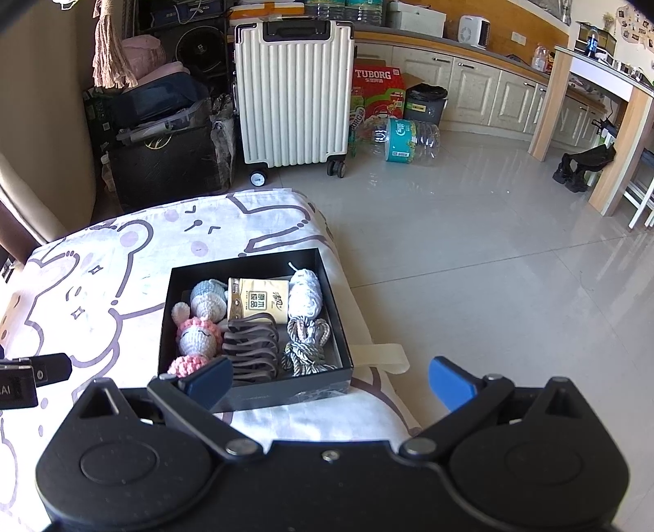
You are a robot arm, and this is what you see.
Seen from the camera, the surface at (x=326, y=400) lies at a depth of 32.5 centimeters.
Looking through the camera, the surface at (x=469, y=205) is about 94.2 centimeters away.
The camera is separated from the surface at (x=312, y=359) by 31.6 centimeters.
